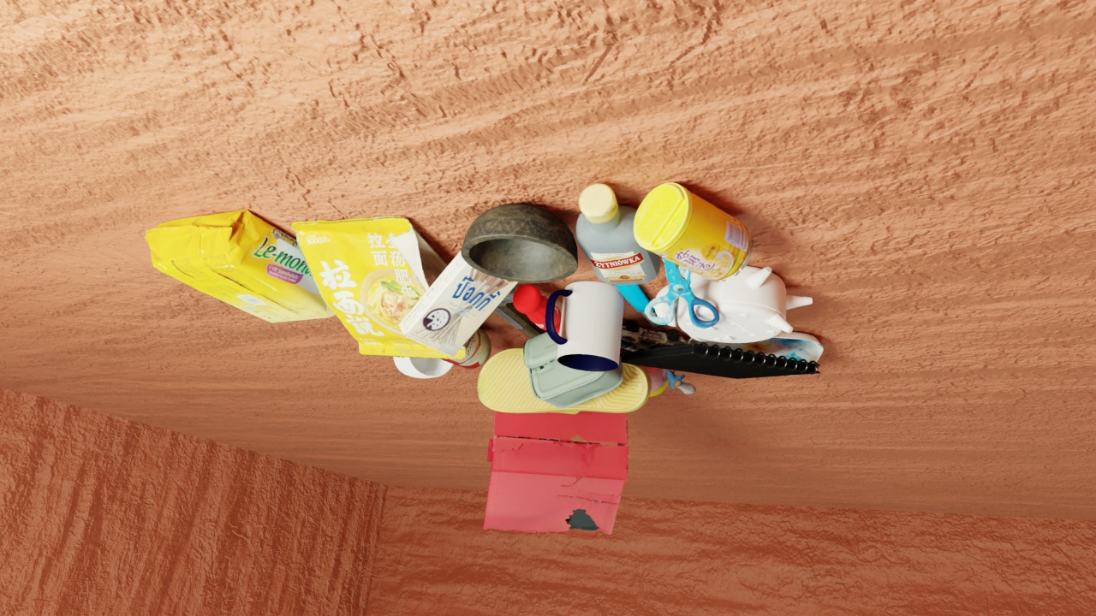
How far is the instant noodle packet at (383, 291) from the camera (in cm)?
97.2
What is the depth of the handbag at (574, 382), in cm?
109.7
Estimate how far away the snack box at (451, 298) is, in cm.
92.1
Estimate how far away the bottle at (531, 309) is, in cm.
101.8
